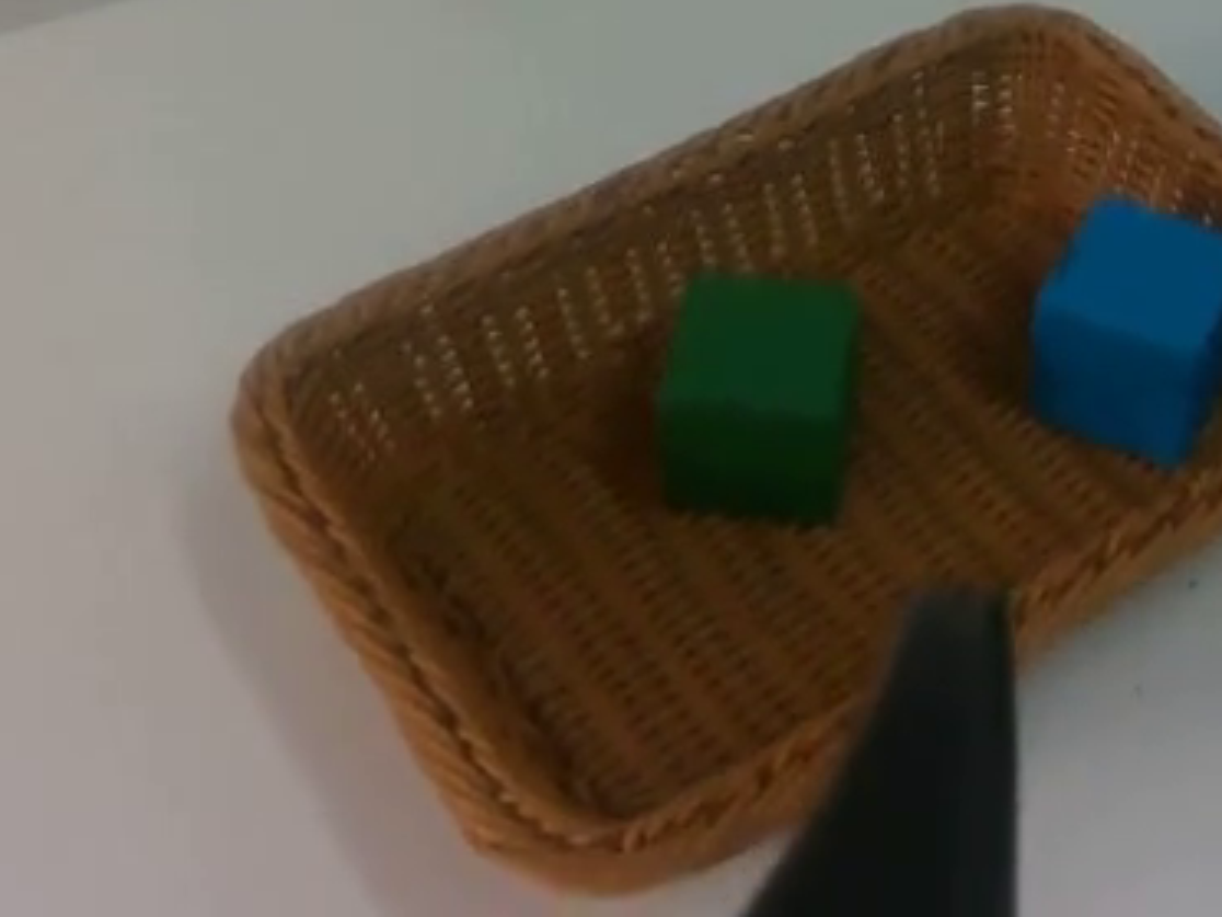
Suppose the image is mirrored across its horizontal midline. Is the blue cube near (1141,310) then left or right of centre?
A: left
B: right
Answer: B
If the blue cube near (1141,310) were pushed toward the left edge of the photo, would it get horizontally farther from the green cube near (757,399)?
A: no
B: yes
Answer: A
